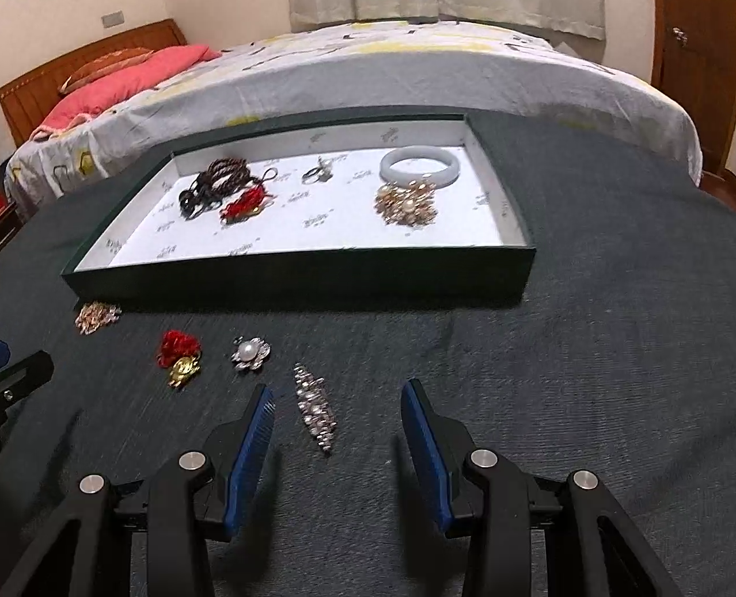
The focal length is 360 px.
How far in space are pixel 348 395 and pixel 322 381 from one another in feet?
0.05

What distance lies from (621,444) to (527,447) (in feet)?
0.16

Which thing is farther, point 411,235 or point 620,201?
point 620,201

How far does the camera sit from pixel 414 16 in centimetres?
135.0

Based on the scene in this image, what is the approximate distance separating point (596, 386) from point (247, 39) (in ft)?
7.63

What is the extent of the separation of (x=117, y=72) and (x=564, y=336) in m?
1.65

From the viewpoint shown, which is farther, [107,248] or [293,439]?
[107,248]

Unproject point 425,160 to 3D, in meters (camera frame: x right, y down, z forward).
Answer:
(0.055, -0.127, 0.306)

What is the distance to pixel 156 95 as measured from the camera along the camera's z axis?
677mm

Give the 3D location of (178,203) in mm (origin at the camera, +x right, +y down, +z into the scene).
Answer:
(-189, -97, 310)

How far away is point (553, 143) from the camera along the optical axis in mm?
347

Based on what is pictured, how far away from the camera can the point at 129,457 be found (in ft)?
0.45

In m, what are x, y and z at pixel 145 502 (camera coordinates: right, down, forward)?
(-0.050, 0.048, 0.059)

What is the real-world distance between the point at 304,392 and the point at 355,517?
6.0cm

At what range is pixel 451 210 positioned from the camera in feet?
0.81

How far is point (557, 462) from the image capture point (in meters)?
0.12

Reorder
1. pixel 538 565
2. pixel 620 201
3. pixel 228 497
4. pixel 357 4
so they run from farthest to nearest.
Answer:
pixel 357 4 → pixel 620 201 → pixel 538 565 → pixel 228 497

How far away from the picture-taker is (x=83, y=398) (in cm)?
16.1

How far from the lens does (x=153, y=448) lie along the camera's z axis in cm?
14.0

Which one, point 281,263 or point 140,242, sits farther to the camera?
point 140,242

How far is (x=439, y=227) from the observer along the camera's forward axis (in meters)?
0.23

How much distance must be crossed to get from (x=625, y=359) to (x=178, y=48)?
1887 millimetres

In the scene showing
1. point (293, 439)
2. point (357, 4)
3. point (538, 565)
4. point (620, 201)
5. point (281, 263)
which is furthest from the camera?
point (357, 4)
